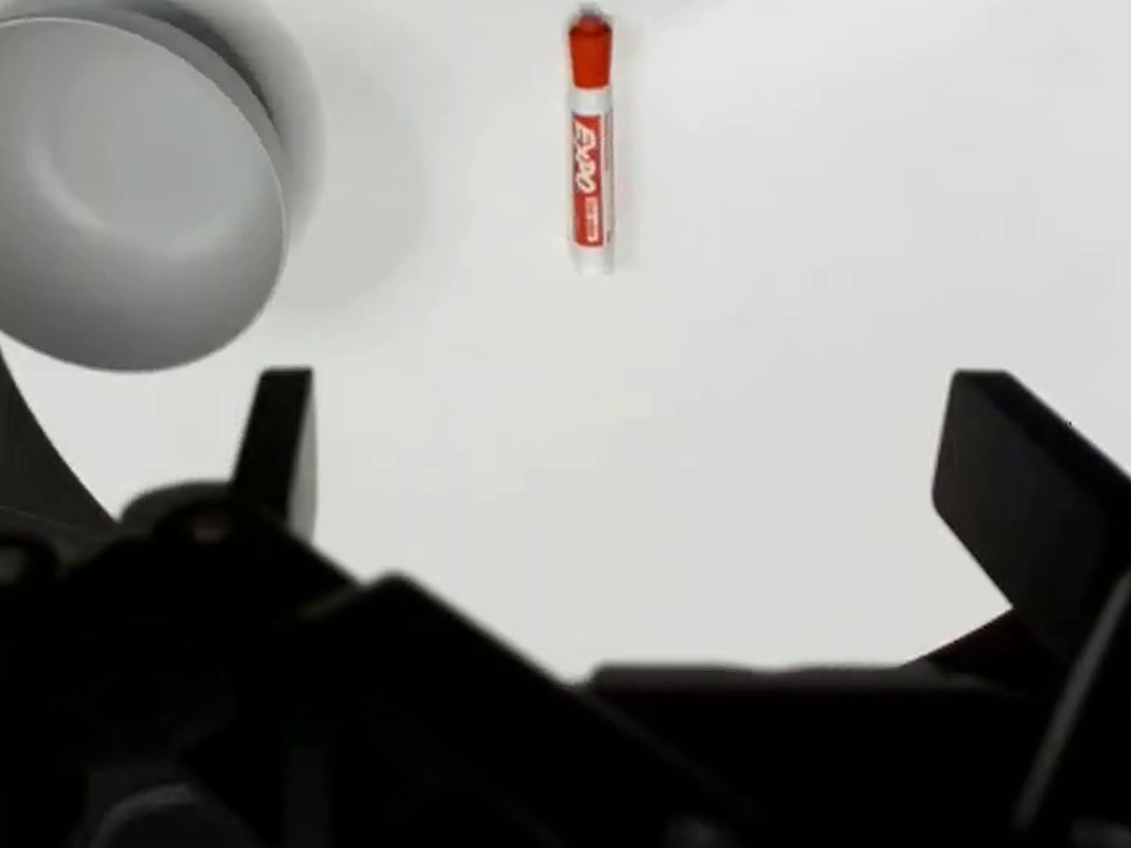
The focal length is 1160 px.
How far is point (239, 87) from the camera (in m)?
0.481
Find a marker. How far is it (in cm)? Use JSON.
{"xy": [590, 38], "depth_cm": 48.0}
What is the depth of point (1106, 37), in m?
0.465
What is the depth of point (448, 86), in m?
0.511
